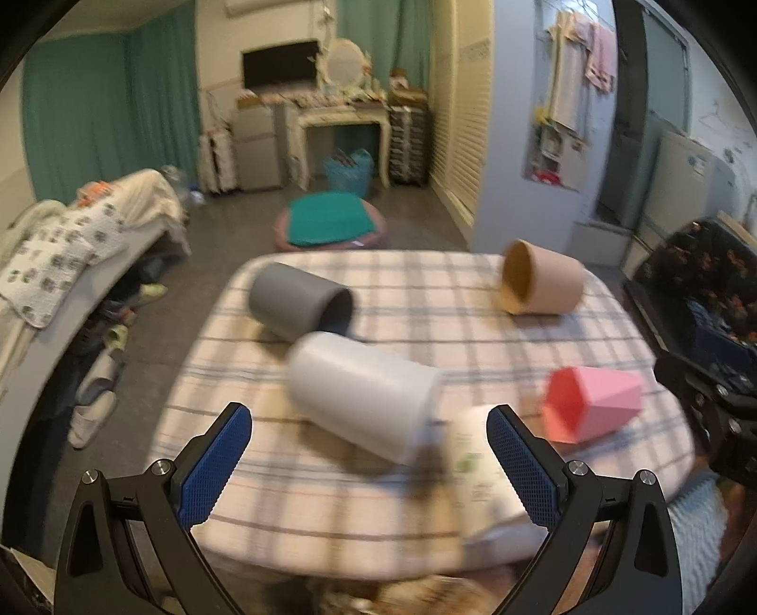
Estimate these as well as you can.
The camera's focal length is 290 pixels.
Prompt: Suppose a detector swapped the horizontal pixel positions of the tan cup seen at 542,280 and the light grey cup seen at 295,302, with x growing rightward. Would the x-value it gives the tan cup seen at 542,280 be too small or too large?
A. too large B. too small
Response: B

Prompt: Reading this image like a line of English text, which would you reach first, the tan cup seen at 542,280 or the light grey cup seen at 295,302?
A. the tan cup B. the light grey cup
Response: B

